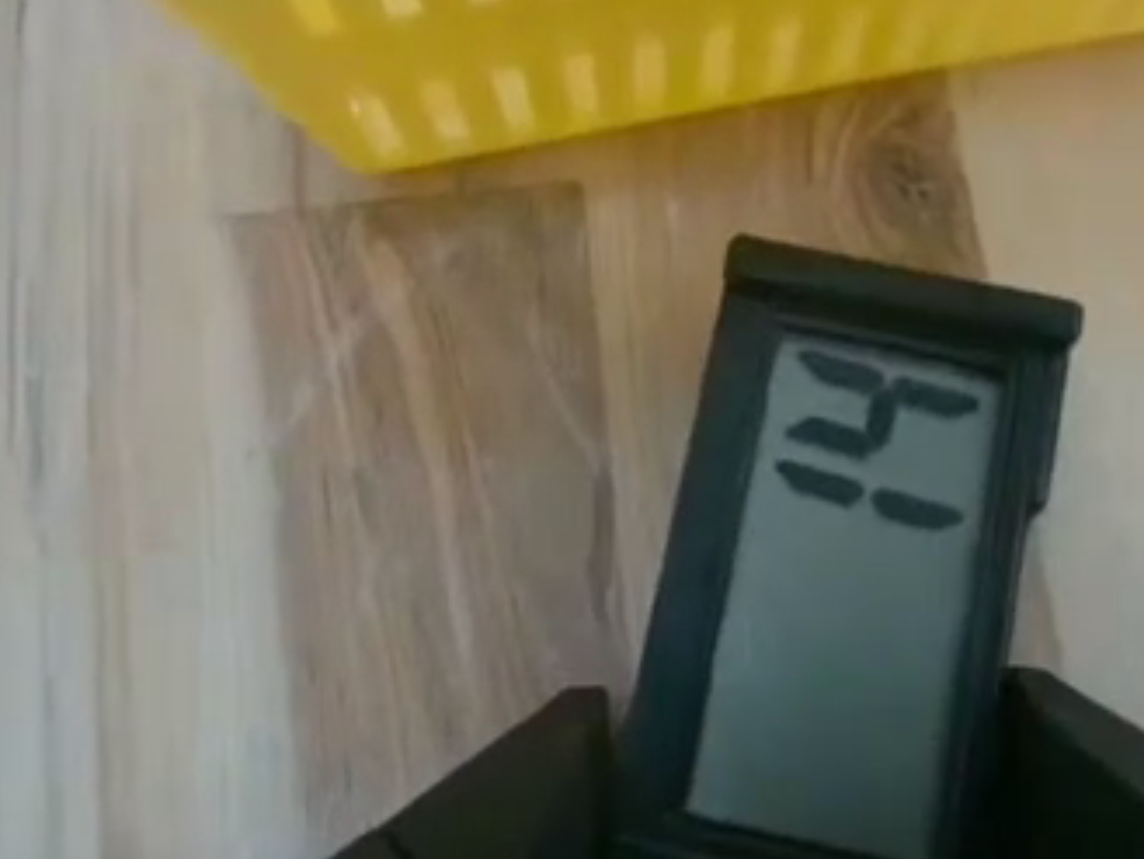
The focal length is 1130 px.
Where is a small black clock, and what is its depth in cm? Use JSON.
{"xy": [811, 752], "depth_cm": 10.0}
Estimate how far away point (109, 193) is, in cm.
13.0
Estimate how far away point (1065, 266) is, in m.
0.13
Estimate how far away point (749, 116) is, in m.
0.13
